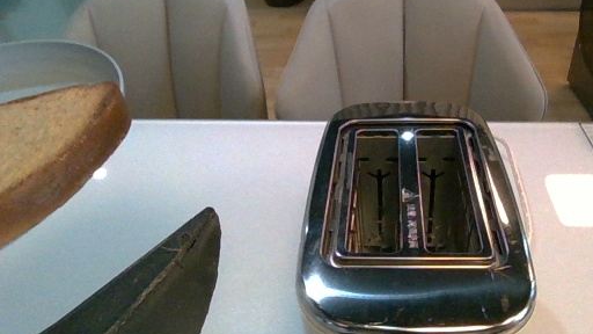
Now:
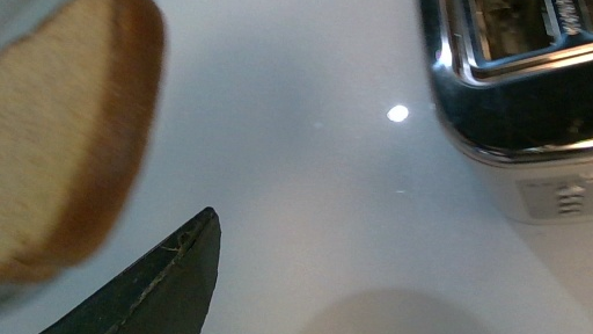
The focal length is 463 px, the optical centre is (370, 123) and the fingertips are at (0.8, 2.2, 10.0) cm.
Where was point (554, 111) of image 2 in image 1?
[385, 298]
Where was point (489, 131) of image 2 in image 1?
[336, 304]
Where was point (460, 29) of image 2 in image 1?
[335, 226]
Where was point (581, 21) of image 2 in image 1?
[420, 241]
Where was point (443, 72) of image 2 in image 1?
[312, 251]
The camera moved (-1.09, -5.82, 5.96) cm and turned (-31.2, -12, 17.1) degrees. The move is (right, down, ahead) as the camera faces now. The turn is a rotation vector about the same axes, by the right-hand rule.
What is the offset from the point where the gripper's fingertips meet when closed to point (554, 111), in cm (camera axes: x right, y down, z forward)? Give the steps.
Same point in image 1: (385, 298)
Lens distortion: small
Without the rotation = (385, 298) rotated by (31.2, 12, -17.1) degrees = (495, 14)
Shift in y = 14 - 111 = -97 px
Pixels from centre = 14 - 123 = -109 px
Depth = (focal length * move down - pixels from centre * move ahead) / shift = (463 * (-5.82) - (-109) * 5.96) / (-97) = (-2694.66 - (-649.64)) / (-97) = -2045.02 / (-97) = 21.1 cm
Right of the camera = (x - centre x) * depth / focal length = (554 - 370) * 21.1 / 463 = 8.4 cm
Down from the camera = (y - centre y) * depth / focal length = (111 - 123) * 21.1 / 463 = -0.5 cm
Offset = (right, down, depth) - fingertips = (8.4, -0.5, 21.1) - (0.8, 2.2, 10.0) = (7.6, -2.7, 11.1) cm
Would closing now pinch that exact spot? no
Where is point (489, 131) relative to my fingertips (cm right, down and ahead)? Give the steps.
Same point in image 1: (336, 304)
Lens distortion: small
Without the rotation = (336, 304) rotated by (31.2, 12, -17.1) degrees = (449, 33)
Shift in y = 33 - 131 = -98 px
Pixels from centre = 33 - 123 = -90 px
Depth = (focal length * move down - pixels from centre * move ahead) / shift = (463 * (-5.82) - (-90) * 5.96) / (-98) = (-2694.66 - (-536.4)) / (-98) = -2158.26 / (-98) = 22.0 cm
Right of the camera = (x - centre x) * depth / focal length = (489 - 370) * 22.0 / 463 = 5.7 cm
Down from the camera = (y - centre y) * depth / focal length = (131 - 123) * 22.0 / 463 = 0.4 cm
Offset = (right, down, depth) - fingertips = (5.7, 0.4, 22.0) - (0.8, 2.2, 10.0) = (4.9, -1.8, 12.0) cm
Would closing now pinch that exact spot? no
